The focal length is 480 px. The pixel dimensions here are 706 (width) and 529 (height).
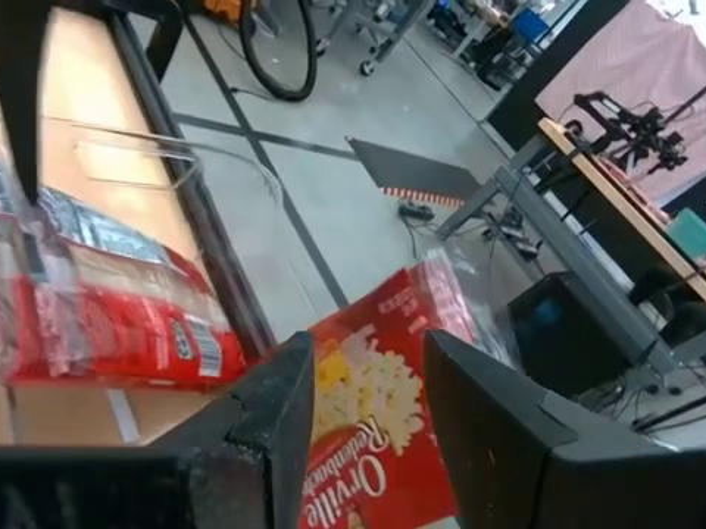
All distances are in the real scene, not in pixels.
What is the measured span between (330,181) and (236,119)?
0.555m

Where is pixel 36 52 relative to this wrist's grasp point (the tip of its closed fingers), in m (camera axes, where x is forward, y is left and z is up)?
(0.023, 0.096, 0.082)

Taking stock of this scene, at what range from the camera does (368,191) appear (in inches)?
103.48

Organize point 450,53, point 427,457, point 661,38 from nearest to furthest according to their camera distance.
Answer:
1. point 427,457
2. point 661,38
3. point 450,53

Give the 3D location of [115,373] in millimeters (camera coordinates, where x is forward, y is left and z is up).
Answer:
(195, 102, -47)

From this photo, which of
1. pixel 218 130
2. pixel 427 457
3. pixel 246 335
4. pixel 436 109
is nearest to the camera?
pixel 427 457

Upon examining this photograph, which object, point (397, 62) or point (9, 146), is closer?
point (9, 146)

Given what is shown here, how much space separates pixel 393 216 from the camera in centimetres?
261.8

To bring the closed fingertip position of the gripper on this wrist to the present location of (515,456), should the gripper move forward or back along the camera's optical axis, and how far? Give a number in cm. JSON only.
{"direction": "back", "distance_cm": 4.3}

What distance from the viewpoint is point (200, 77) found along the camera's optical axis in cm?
234.5

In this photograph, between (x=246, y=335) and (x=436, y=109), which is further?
(x=436, y=109)

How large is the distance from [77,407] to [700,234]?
2456 millimetres

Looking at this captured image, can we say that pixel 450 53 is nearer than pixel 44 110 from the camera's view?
No

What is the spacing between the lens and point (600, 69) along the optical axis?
3709 millimetres

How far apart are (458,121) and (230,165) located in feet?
15.250

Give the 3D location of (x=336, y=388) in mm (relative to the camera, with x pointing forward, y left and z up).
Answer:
(241, 9, -63)

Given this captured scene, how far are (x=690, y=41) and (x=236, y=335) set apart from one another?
4.131 meters

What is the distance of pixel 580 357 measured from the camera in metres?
2.073

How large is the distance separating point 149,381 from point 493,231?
2721mm

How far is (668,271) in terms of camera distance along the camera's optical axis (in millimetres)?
2125

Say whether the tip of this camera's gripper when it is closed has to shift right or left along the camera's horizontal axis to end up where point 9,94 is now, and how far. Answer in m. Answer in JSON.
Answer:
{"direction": "left", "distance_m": 0.107}

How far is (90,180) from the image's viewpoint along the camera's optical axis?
0.356m

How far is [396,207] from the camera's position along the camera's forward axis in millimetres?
2723

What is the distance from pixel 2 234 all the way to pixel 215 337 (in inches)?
5.16

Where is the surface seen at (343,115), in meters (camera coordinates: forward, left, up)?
(3.136, 0.070, 0.982)

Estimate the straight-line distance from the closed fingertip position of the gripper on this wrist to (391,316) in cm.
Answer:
12.2

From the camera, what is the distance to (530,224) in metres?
2.580
